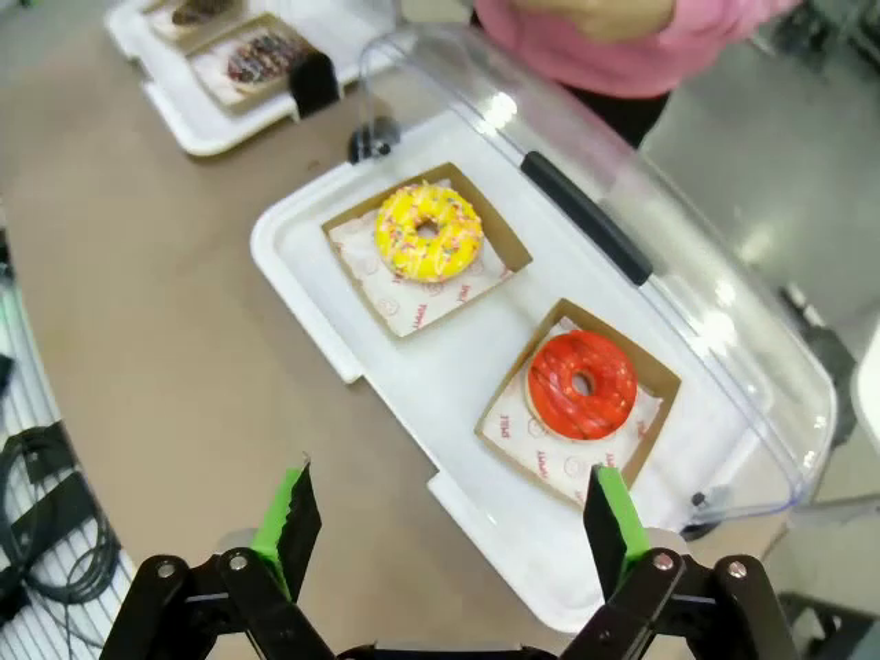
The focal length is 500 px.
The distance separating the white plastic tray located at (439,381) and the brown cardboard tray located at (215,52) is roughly 502 mm.
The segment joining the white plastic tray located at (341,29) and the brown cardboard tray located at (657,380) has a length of 563 mm.
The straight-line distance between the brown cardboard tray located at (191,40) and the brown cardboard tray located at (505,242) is 513 mm.
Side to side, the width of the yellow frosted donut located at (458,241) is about 93 mm.
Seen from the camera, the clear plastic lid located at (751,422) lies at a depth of 239 mm.
